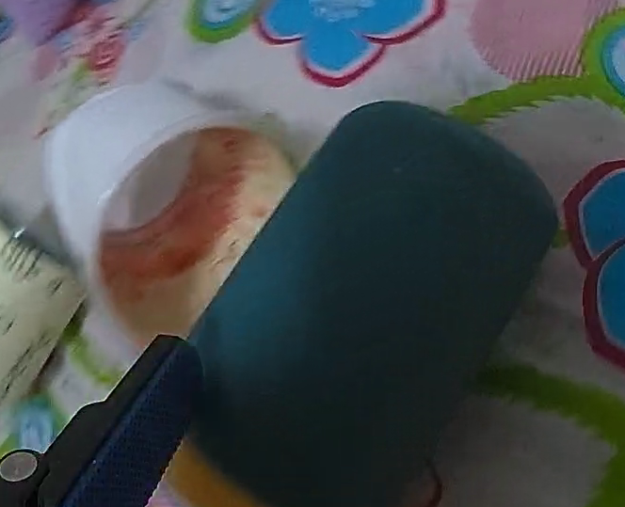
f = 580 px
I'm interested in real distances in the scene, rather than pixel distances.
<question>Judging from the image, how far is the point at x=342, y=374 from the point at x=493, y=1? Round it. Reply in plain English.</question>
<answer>I get 0.15 m.</answer>
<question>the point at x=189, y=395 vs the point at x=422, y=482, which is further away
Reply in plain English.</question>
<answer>The point at x=422, y=482 is more distant.</answer>
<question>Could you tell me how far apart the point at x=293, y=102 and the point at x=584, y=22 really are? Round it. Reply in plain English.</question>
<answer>0.11 m</answer>
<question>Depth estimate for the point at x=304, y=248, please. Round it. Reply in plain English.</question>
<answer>Depth: 0.12 m.</answer>
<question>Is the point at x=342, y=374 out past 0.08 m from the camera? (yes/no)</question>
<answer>Yes</answer>
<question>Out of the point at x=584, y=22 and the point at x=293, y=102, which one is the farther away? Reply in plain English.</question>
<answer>The point at x=293, y=102 is deeper.</answer>
